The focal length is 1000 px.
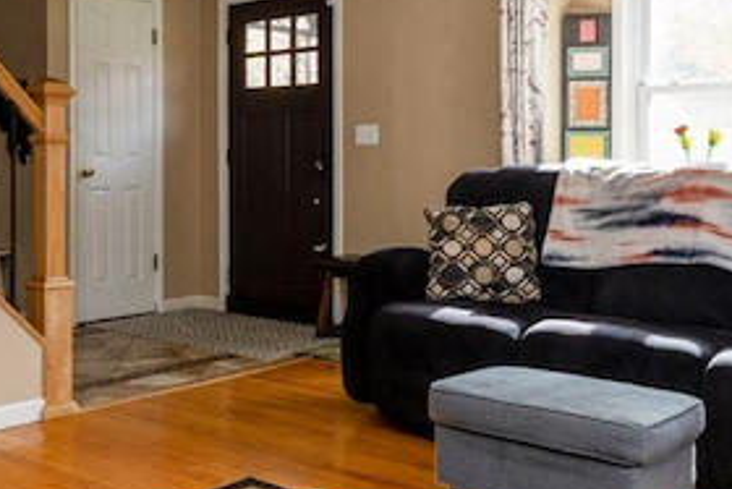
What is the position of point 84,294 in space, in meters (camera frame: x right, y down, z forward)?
(-1.79, 0.31, 6.23)

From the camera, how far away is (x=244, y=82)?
664 cm

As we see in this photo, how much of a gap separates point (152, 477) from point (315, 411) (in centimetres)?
103

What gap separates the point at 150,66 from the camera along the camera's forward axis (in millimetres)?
6521

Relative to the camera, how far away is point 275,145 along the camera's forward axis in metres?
6.47

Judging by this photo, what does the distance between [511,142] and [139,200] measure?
2642 millimetres

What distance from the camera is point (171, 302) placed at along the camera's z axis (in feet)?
22.2

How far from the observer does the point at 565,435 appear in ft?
8.42

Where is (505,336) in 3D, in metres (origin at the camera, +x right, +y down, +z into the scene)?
(0.49, 0.32, 3.63)

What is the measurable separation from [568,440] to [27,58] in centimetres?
468

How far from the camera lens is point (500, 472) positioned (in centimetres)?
271

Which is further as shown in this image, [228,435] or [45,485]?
[228,435]

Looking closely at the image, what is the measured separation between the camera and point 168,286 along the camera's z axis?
6.76m

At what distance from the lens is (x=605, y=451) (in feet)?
8.21

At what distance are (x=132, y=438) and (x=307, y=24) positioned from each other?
335 cm

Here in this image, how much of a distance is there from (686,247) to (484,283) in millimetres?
761

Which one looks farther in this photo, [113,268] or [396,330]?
[113,268]

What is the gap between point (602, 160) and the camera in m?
4.76

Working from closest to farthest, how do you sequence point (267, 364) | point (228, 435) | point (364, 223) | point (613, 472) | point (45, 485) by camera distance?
point (613, 472), point (45, 485), point (228, 435), point (267, 364), point (364, 223)

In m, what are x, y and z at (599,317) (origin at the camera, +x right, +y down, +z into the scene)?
(0.85, 0.27, 3.76)

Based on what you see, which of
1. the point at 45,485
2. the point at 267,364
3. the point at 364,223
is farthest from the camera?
the point at 364,223

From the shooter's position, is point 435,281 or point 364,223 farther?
point 364,223

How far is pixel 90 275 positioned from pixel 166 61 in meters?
1.53
